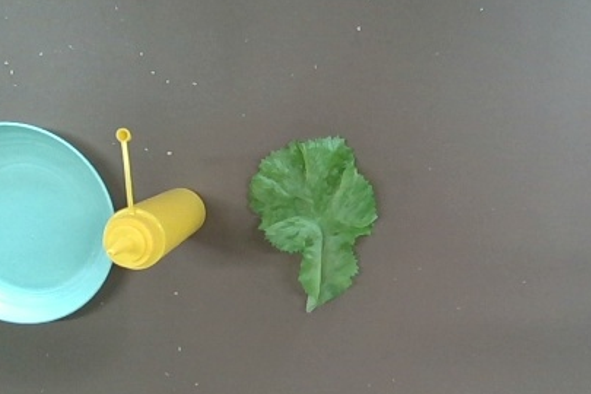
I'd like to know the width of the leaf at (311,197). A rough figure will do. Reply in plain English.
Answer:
108 millimeters, roughly.
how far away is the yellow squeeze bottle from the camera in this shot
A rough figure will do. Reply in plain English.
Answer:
Its depth is about 412 millimeters.
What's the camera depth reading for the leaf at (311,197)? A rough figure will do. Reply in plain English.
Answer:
543 millimeters.
